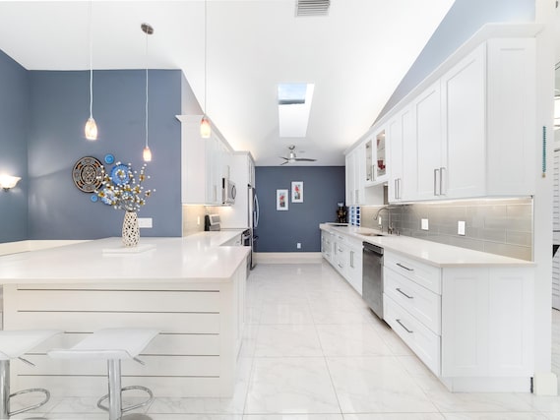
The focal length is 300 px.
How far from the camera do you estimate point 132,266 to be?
195 centimetres

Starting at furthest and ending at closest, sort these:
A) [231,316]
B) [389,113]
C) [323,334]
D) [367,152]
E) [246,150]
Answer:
[246,150] > [367,152] > [389,113] > [323,334] > [231,316]

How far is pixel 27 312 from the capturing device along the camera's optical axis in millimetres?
1942

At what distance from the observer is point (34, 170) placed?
148 inches

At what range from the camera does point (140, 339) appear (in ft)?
5.33

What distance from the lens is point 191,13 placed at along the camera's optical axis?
316cm

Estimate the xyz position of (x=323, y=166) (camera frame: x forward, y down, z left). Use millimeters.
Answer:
(7709, -1113, -1119)

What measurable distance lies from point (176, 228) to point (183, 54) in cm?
213

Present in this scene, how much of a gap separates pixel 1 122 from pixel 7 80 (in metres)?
0.51

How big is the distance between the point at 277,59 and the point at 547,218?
3.34 metres

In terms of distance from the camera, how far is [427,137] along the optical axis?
2.80m

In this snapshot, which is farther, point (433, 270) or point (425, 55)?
point (425, 55)

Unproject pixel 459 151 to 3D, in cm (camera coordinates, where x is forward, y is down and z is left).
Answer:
(234, -46, -141)

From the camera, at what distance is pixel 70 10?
301 centimetres

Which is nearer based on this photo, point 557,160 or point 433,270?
point 433,270

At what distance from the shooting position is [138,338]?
64.3 inches

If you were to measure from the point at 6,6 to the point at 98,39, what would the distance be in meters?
0.77

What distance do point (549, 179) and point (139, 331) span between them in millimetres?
2821

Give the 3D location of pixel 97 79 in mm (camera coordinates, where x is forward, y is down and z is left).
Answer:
(3776, -1638, 2278)

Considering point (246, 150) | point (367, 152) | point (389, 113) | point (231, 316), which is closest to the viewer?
point (231, 316)

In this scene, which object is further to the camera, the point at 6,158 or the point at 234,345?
the point at 6,158

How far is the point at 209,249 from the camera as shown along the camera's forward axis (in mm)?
2748

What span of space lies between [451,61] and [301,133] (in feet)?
12.9
